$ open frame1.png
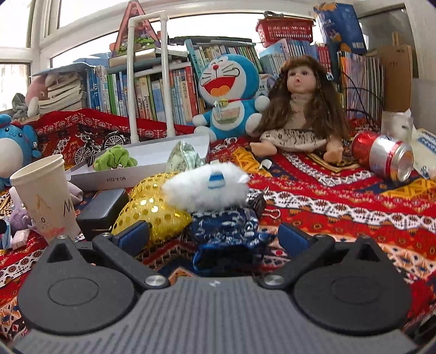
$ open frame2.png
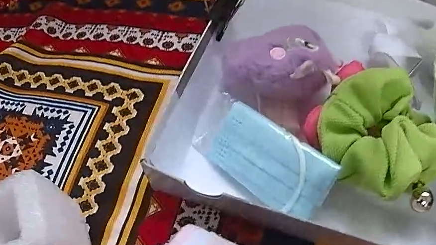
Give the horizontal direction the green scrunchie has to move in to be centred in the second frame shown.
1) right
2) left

2)

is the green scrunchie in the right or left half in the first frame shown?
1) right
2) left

2)

